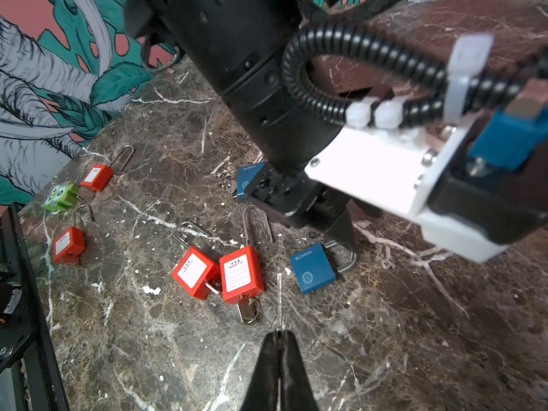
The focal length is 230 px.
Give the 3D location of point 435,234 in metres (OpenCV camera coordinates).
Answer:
(0.072, 0.012, 0.102)

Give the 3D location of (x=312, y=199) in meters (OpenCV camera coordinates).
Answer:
(0.021, -0.003, 0.126)

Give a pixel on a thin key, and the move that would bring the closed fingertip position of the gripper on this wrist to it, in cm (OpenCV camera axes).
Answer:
(279, 302), offset (0.6, 3.8, 13.7)

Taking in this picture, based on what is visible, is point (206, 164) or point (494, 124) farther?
point (206, 164)

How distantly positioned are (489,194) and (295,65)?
0.276ft

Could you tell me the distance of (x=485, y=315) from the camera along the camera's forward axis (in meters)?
0.170

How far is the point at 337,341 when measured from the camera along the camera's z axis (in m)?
0.196

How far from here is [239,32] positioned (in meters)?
0.099

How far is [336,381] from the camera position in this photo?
183 millimetres

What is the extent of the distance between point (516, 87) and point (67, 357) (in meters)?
0.449

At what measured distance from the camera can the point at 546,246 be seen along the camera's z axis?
0.177 meters

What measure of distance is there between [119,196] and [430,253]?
471 mm

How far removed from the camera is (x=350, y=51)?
83 millimetres

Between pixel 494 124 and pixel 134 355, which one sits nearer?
pixel 494 124

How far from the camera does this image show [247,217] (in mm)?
295

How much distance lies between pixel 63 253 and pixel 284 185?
0.408 metres

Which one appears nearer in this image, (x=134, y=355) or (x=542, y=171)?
(x=542, y=171)

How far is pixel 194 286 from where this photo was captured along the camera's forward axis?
24.9cm
